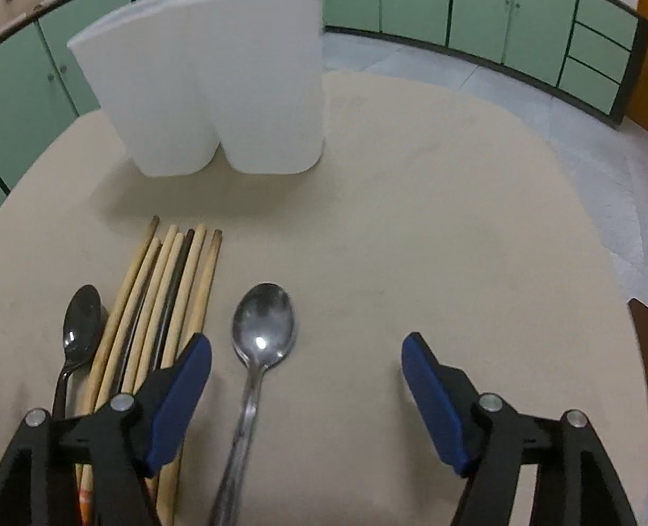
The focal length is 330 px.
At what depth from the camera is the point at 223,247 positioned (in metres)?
0.164

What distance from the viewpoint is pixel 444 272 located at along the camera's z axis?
150 mm

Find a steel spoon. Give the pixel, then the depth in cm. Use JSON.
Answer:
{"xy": [261, 334], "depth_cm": 13.1}

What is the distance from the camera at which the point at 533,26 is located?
113.3 cm

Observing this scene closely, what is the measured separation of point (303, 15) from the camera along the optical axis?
113mm

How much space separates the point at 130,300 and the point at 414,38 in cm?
220.0

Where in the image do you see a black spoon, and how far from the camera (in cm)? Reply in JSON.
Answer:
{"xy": [81, 329], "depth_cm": 12.9}

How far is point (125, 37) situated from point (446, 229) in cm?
19.7

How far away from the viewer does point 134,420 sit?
67mm

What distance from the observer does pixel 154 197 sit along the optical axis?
0.625ft

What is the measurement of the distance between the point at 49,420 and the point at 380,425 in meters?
0.113

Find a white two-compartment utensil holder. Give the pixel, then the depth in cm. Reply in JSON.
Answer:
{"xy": [221, 81], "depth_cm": 14.4}

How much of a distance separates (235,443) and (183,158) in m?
0.175

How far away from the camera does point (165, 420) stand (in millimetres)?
72

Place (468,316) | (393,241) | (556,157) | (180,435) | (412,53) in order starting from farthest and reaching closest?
1. (412,53)
2. (556,157)
3. (393,241)
4. (468,316)
5. (180,435)

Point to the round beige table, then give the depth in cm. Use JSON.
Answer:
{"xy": [411, 208], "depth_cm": 17.4}

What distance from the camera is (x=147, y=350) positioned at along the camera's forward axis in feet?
0.423

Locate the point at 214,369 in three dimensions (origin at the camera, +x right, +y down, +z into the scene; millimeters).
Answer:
(-46, 46, 127)

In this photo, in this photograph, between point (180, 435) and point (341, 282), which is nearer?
point (180, 435)

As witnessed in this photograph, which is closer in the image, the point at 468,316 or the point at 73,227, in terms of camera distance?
the point at 468,316

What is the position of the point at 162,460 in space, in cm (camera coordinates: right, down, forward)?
(-4.0, 5.0, 6.3)
